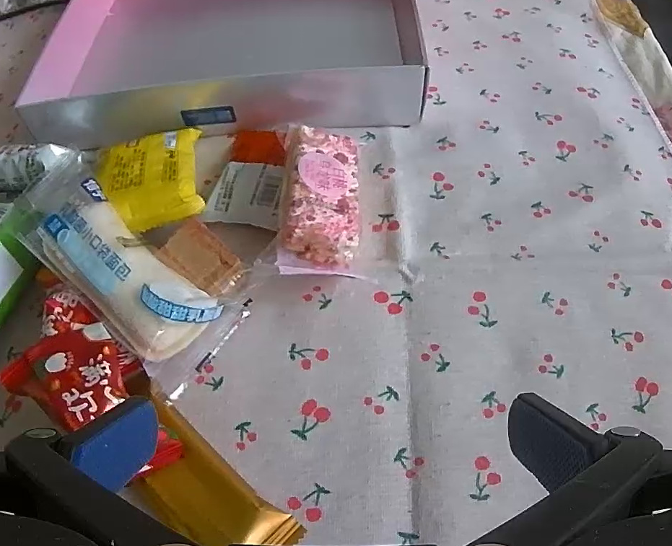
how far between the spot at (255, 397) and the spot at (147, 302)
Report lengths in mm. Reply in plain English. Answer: The spot at (255, 397) and the spot at (147, 302) sit about 62 millimeters from each other.
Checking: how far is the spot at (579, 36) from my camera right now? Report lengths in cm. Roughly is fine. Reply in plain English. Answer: Measured from the camera, the spot at (579, 36) is 37 centimeters away.
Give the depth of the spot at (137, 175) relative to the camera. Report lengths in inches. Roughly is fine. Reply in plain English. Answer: The spot at (137, 175) lies at roughly 10 inches from the camera.
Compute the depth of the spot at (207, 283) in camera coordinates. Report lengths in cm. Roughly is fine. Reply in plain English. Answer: In camera coordinates, the spot at (207, 283) has a depth of 24 centimeters.
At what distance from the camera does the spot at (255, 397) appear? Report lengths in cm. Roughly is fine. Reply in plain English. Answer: Relative to the camera, the spot at (255, 397) sits at a depth of 23 centimeters.
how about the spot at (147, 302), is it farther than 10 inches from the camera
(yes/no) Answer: No
